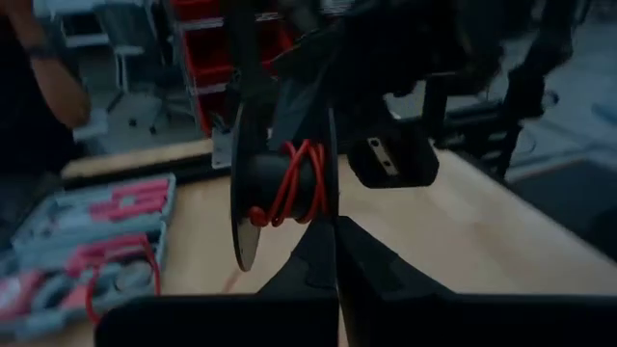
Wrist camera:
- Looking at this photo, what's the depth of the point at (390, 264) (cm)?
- The distance from the camera to the point at (390, 264) is 6.9 cm.
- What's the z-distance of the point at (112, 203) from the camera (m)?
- The camera is separated from the point at (112, 203) by 0.494 m.
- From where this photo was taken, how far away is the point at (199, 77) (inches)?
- In camera coordinates, the point at (199, 77) has a depth of 65.5 in.
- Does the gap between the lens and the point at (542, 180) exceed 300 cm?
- No
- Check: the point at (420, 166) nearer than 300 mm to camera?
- Yes
